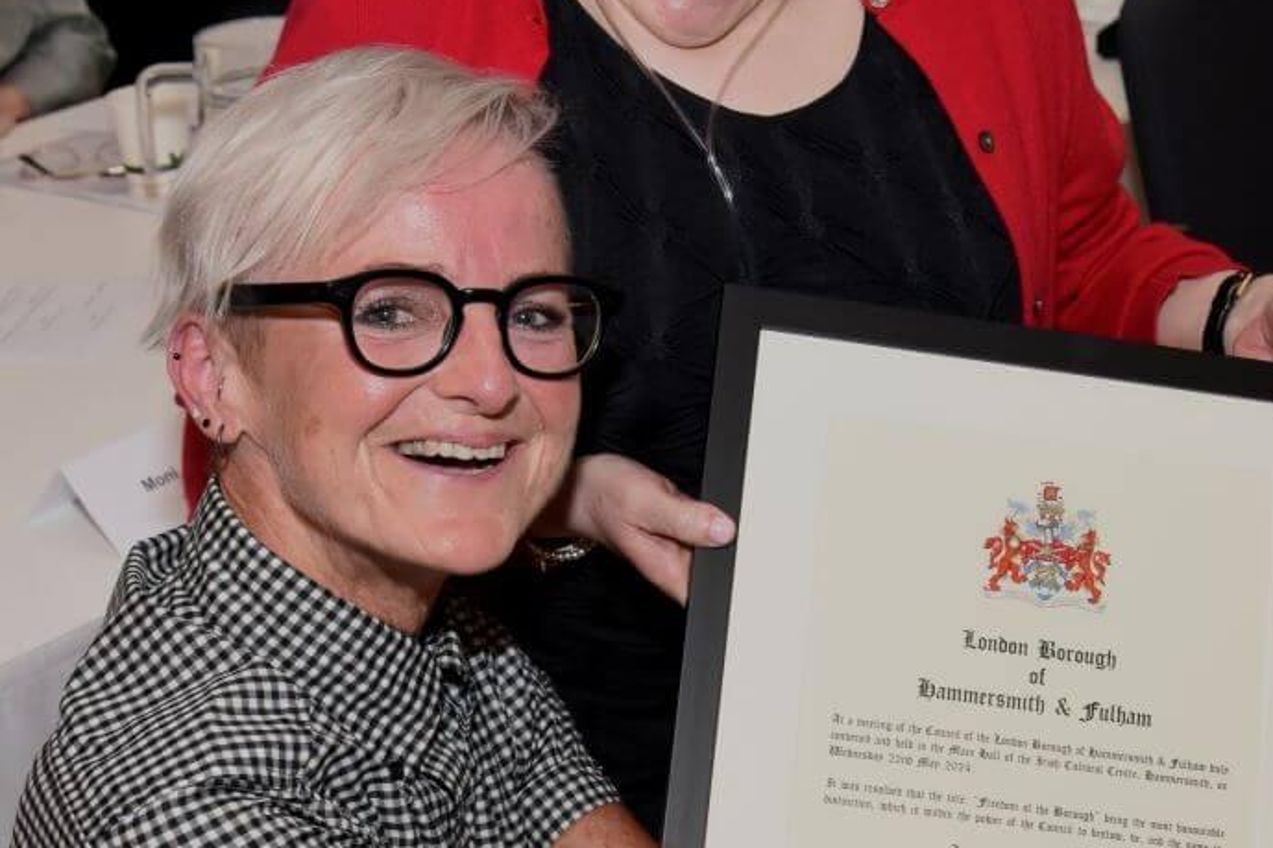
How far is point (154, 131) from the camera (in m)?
2.715
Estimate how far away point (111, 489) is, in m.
1.879
